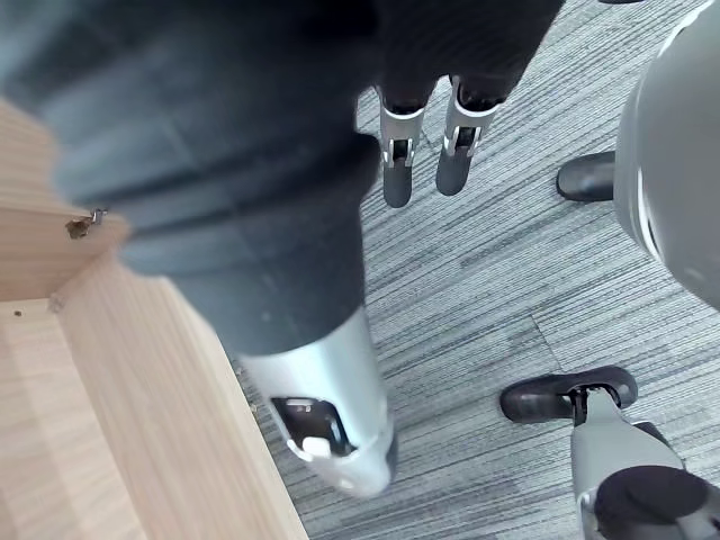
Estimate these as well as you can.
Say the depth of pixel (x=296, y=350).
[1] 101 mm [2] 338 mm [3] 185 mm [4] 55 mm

[1]

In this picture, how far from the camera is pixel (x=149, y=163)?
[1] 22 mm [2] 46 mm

[2]

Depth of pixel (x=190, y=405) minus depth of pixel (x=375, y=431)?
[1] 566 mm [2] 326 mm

[1]

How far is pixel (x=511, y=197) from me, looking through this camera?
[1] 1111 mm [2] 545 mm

[2]

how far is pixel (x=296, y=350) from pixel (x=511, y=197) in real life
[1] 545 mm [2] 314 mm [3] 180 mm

[1]

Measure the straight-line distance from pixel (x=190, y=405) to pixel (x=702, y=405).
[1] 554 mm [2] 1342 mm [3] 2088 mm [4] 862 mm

[4]

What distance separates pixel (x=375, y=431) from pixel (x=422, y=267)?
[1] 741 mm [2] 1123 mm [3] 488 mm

[3]

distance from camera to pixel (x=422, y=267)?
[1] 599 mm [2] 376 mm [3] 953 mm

[1]

